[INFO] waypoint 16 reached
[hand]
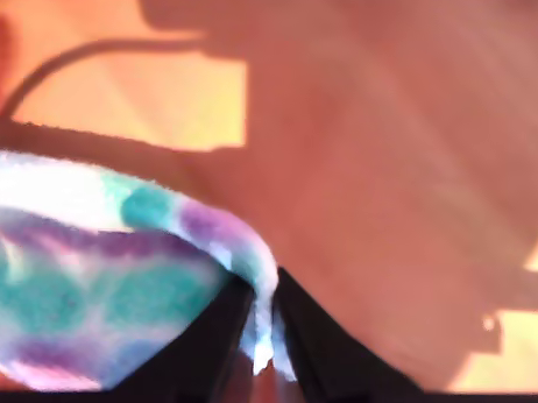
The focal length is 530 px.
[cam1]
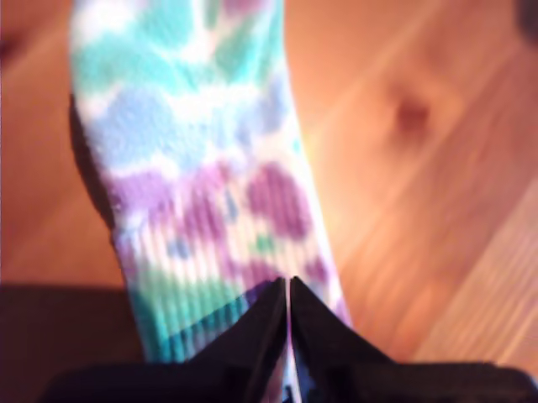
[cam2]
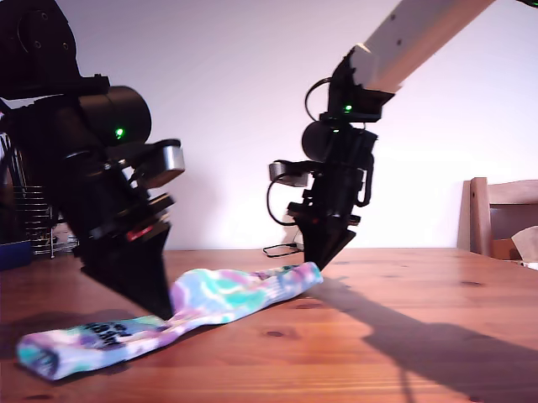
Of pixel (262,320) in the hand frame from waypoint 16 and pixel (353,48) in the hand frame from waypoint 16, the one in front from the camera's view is pixel (262,320) in the hand frame from waypoint 16.
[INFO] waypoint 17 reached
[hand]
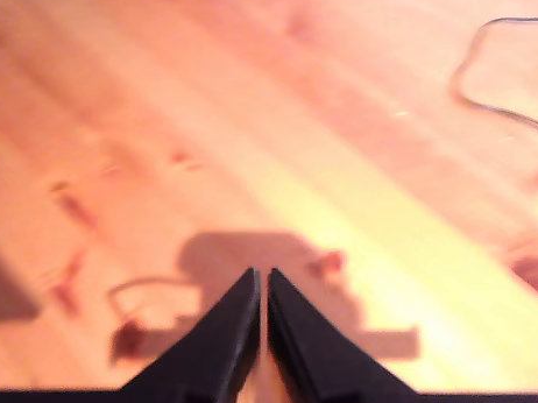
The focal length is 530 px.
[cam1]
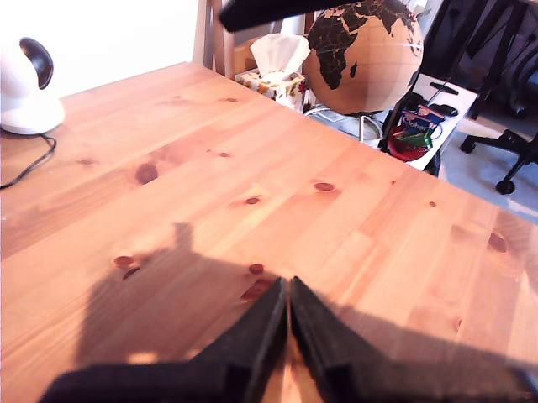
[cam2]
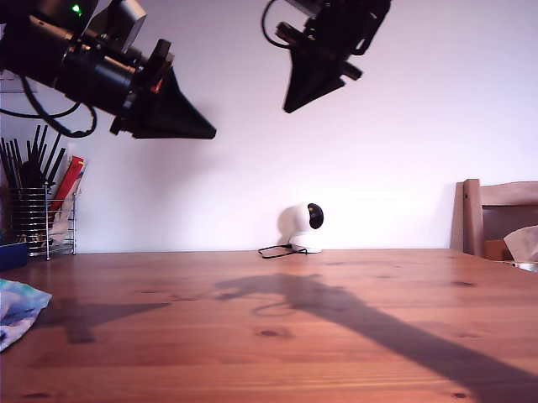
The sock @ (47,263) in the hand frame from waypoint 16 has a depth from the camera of 138 millimeters.
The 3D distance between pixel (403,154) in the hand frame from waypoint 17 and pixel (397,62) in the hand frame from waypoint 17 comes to 89 millimeters.
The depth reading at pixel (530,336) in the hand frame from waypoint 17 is 364 millimeters.
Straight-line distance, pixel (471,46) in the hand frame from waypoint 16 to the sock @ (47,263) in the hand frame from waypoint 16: 123 millimeters.
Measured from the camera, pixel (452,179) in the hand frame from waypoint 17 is 408 millimeters away.
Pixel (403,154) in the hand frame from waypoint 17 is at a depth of 418 millimeters.
